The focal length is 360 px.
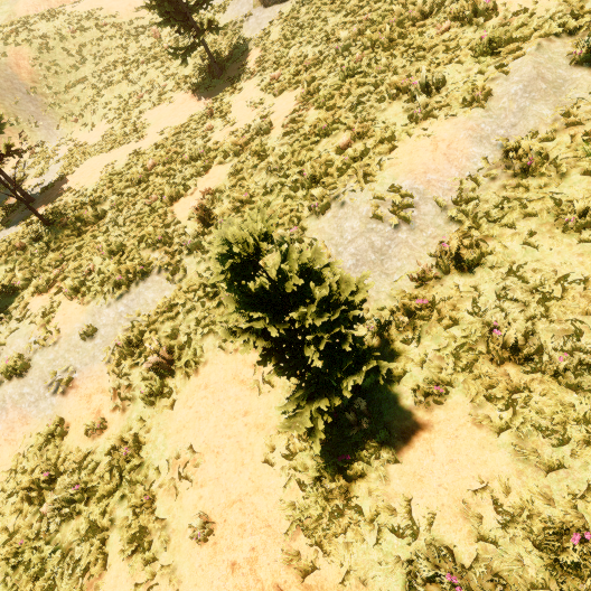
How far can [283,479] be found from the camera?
554cm

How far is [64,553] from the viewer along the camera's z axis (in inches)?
254

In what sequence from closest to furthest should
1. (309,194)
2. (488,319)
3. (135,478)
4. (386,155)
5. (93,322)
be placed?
(488,319) < (135,478) < (386,155) < (309,194) < (93,322)

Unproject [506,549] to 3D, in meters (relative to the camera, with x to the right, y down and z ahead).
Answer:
(2.15, 2.57, 3.89)

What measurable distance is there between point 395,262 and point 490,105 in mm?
3418

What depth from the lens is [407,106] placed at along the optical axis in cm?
740

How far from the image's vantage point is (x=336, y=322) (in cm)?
372

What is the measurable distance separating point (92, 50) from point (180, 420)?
953 inches

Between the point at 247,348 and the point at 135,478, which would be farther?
the point at 135,478

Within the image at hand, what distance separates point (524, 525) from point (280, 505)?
301 centimetres

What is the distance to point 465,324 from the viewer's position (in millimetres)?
5413

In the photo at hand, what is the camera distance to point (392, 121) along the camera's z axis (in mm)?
7571

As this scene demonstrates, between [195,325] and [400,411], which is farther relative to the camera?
[195,325]

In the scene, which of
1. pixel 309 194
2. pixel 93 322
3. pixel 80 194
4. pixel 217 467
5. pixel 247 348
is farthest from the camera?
pixel 80 194

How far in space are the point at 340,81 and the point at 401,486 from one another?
9.68 m

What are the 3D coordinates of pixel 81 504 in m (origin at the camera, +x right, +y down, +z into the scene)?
(-3.95, 3.81, 6.81)

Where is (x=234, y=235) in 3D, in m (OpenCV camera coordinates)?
(-0.58, -0.58, 3.38)

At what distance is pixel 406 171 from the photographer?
6626 millimetres

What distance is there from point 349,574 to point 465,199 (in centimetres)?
565

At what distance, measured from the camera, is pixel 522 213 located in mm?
5628

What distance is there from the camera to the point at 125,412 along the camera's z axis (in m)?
7.83

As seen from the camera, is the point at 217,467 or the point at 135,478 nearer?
the point at 217,467

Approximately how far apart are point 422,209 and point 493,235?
1.24 m
